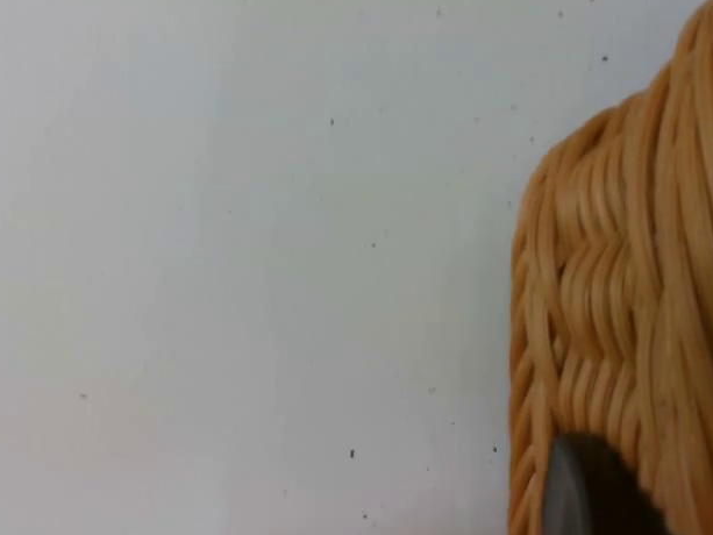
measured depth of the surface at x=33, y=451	0.129 meters
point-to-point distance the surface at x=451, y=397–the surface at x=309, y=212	0.053 meters
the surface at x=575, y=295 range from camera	0.122 meters
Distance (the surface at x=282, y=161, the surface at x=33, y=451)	0.072 meters
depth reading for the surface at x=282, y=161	0.149 meters
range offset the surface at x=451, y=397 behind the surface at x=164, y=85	0.023 meters
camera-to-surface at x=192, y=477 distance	0.140 meters
